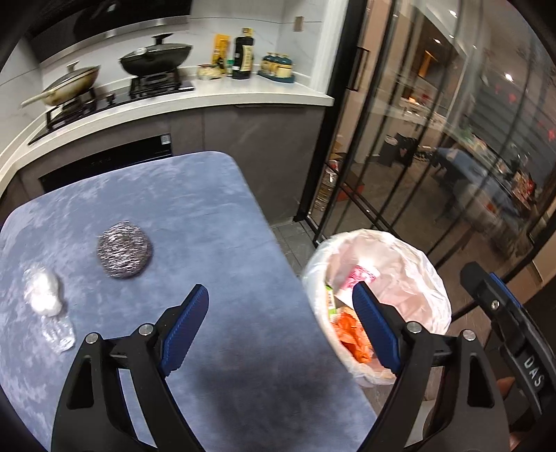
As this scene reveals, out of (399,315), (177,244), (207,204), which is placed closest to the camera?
(399,315)

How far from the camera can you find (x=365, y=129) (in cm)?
72.8

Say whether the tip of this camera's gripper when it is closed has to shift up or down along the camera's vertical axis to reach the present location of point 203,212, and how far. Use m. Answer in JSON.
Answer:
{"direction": "up", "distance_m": 0.054}

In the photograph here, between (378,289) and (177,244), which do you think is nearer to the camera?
(177,244)

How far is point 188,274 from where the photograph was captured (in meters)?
0.242

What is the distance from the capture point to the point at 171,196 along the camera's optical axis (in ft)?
1.073

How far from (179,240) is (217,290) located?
9.3cm

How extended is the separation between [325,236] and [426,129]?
80.3 centimetres

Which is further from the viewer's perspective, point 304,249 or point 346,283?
point 304,249

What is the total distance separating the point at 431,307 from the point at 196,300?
1.138 ft

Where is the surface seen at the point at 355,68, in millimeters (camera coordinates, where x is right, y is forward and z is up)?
(323, 679, 662)

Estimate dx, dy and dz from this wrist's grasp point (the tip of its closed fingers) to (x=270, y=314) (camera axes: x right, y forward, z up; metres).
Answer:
(-0.010, 0.098, -0.066)

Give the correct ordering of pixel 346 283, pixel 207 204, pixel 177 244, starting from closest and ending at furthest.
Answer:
pixel 177 244, pixel 207 204, pixel 346 283

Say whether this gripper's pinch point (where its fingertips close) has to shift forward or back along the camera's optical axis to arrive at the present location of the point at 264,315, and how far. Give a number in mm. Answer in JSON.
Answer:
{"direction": "forward", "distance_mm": 96}

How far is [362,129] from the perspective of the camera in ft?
2.383

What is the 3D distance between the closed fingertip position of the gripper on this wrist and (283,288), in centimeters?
13.1

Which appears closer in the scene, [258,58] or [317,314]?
[317,314]

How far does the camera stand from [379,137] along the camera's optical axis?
68.6 centimetres

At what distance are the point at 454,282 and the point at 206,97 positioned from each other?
101.0cm

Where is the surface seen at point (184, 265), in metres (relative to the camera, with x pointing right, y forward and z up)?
(-0.120, 0.249, -0.050)

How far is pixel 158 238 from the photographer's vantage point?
0.267 metres

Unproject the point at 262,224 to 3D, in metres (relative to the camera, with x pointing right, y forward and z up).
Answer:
(-0.025, 0.320, 0.002)

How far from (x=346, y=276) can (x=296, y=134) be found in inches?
26.29

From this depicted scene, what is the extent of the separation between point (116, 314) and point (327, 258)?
0.286 m

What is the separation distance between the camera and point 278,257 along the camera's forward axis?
0.285 meters

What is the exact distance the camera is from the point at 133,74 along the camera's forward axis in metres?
0.530

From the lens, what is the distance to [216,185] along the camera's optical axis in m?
0.363
